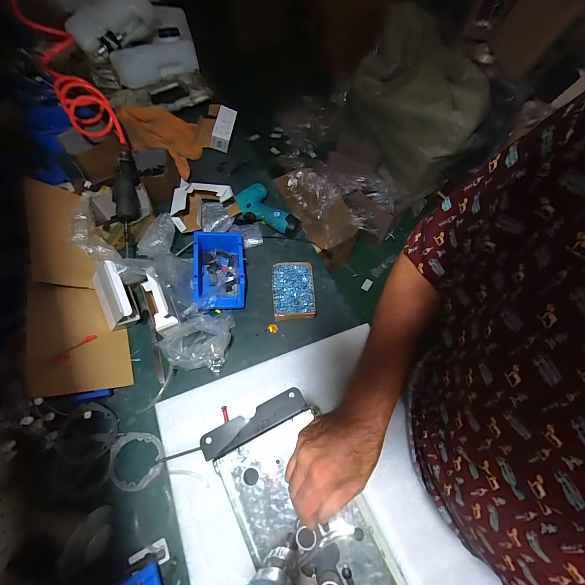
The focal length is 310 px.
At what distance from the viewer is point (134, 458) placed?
0.612 m

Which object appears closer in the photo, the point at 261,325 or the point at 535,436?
the point at 535,436

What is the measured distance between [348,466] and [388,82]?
6.242ft

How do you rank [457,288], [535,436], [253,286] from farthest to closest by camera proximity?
[253,286] > [457,288] > [535,436]

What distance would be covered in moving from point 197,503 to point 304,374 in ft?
1.044

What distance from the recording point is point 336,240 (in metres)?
1.551

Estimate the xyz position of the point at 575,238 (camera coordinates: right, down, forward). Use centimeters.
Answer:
(17.1, -3.3, 18.6)

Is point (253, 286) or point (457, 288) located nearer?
point (457, 288)

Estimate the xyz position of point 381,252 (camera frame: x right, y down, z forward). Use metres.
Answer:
(0.486, -0.217, 1.671)

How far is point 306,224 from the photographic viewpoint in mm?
1487

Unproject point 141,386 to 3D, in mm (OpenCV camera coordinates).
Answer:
(-332, 207, 675)

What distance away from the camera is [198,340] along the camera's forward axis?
70.2 cm

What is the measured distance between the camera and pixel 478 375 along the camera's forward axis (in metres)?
0.251

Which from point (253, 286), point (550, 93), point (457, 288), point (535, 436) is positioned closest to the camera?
point (535, 436)

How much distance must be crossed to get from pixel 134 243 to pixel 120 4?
0.655 m

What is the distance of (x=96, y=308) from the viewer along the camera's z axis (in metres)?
0.690

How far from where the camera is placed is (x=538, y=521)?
236mm

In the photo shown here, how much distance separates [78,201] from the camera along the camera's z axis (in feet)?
2.454

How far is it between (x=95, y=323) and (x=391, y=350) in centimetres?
63.8

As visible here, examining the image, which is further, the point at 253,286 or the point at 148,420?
the point at 253,286

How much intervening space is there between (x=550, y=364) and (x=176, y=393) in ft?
2.125

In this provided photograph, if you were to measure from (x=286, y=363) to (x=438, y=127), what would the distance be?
4.392 ft

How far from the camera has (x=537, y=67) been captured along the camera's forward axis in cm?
124.3
